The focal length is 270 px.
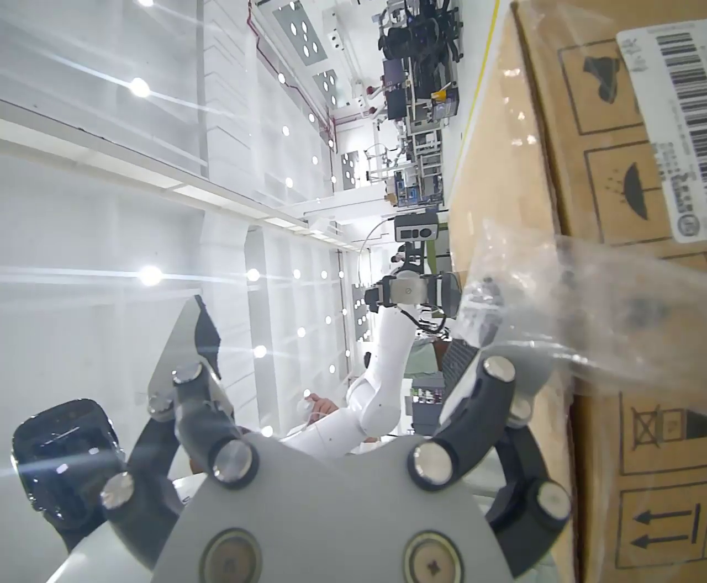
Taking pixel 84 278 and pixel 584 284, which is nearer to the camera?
pixel 584 284

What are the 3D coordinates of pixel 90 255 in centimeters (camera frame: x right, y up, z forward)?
(-274.3, 26.4, 279.1)

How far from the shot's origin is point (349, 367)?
6.911 metres

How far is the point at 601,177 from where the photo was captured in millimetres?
74

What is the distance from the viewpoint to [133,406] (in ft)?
9.810

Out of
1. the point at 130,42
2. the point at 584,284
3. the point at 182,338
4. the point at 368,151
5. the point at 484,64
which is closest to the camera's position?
the point at 584,284

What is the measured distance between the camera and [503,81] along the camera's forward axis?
0.110m

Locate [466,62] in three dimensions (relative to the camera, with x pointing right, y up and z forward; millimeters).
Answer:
(1515, 2608, 2970)

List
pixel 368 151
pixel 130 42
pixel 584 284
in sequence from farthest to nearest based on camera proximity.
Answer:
1. pixel 368 151
2. pixel 130 42
3. pixel 584 284

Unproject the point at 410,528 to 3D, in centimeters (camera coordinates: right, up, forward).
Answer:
(1.4, -4.8, 4.7)

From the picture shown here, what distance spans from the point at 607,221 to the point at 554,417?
0.074m

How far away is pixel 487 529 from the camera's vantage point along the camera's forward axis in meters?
0.046

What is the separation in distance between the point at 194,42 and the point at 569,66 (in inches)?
214.87

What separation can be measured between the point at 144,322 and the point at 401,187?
498.7 cm

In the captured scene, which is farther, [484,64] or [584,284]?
[484,64]

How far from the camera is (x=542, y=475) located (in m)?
0.065

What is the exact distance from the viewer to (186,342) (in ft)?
0.304

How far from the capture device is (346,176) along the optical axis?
21.735 ft

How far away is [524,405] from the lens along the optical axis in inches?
2.95

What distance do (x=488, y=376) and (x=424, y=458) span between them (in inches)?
1.20

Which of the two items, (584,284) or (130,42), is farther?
(130,42)

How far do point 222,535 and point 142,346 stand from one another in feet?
13.166

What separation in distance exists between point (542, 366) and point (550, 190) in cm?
5.9
